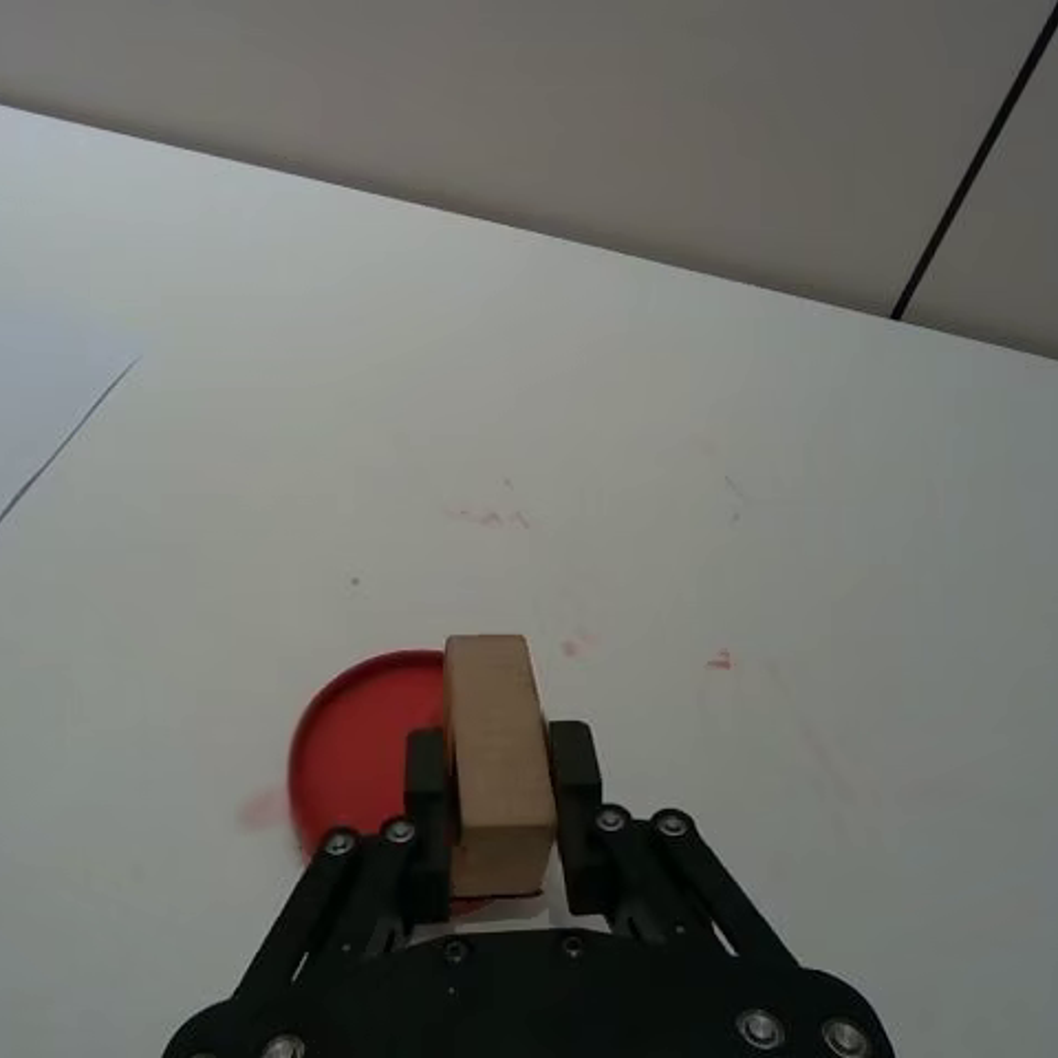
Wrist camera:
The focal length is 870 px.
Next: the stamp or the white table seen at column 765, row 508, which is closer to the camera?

stamp

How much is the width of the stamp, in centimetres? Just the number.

1.8

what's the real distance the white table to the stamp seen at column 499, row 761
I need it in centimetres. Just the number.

16.6

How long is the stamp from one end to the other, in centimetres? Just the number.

5.0

